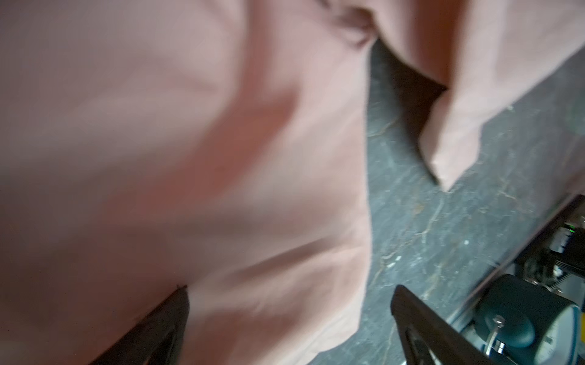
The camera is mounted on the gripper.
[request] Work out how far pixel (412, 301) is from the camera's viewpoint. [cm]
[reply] 8.1 centimeters
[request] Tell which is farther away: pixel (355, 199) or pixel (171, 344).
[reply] pixel (355, 199)
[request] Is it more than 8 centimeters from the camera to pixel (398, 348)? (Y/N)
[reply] Y
